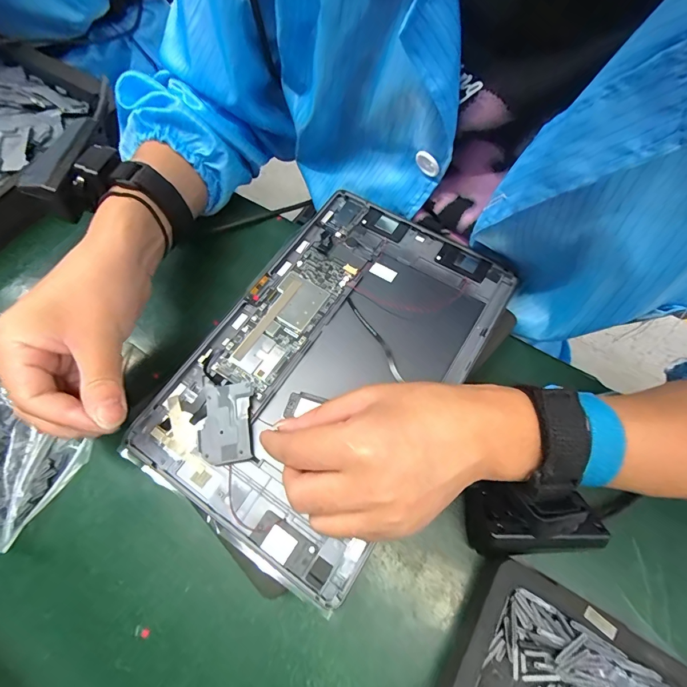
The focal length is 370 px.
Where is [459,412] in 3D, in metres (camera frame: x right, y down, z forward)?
(0.061, 0.036, 0.195)

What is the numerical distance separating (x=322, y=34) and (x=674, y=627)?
0.412 m

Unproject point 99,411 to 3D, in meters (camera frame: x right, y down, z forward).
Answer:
(-0.134, 0.037, 0.205)

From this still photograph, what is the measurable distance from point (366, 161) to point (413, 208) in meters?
0.057

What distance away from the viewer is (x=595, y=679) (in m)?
0.196

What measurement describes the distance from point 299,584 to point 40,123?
47.4 centimetres

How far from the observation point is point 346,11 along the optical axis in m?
0.211

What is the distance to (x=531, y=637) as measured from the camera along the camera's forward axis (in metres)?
0.203

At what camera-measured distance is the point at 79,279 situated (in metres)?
0.215

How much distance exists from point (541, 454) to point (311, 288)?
0.185m

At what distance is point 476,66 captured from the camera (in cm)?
19.9

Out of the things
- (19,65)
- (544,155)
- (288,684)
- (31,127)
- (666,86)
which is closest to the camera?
(666,86)

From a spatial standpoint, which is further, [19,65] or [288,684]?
[19,65]

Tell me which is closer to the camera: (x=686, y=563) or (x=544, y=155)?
(x=544, y=155)

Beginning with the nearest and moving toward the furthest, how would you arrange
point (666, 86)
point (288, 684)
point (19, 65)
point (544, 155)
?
point (666, 86) → point (544, 155) → point (288, 684) → point (19, 65)

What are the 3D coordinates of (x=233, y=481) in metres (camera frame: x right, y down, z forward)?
(-0.068, 0.085, 0.230)

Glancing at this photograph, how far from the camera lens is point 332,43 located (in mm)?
227

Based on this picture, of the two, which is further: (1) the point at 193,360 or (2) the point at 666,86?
(1) the point at 193,360

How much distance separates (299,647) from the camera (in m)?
0.217

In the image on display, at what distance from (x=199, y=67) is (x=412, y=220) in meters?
0.201

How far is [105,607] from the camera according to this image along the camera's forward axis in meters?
0.228

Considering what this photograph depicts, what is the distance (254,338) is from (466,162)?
0.638ft

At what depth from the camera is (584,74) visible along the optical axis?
0.177m
